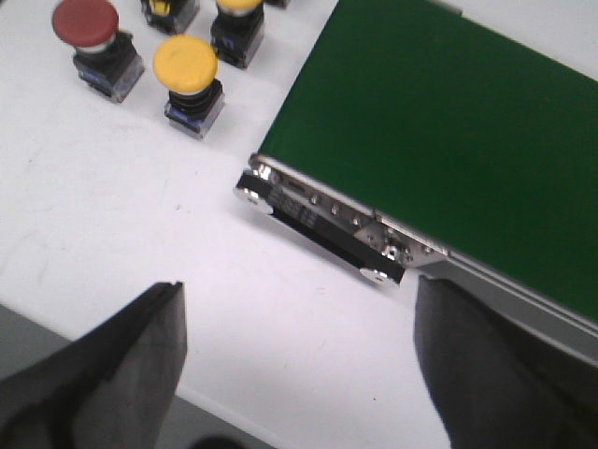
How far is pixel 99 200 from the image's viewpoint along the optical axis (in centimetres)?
32.4

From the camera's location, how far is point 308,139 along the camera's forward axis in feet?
0.915

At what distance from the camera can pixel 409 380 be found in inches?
12.48

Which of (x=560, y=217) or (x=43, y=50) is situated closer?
(x=560, y=217)

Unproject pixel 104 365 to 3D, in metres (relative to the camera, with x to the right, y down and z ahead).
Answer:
(-0.032, 0.026, 0.076)

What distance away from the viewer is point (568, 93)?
0.307m

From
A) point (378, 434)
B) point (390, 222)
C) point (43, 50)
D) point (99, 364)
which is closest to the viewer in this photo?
point (99, 364)

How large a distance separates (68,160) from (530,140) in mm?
314

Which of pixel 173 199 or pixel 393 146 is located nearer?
pixel 393 146

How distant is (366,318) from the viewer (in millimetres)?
324

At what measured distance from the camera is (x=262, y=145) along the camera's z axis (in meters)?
0.280

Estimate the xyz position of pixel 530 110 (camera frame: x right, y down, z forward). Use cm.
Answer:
(15.0, -6.0, 30.1)

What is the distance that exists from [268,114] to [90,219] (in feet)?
0.490

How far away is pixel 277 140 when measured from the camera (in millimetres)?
277

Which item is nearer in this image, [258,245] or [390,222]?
[390,222]

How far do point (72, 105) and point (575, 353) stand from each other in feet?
1.352

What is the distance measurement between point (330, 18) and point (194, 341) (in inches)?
9.21

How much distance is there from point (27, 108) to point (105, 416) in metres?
0.327

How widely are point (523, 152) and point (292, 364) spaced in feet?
0.671

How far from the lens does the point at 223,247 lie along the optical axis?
0.325m

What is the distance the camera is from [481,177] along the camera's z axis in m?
0.286

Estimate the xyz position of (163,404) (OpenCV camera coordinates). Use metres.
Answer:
(-0.030, 0.044, 0.102)

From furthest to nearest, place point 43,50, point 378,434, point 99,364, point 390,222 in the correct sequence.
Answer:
point 43,50 → point 378,434 → point 390,222 → point 99,364
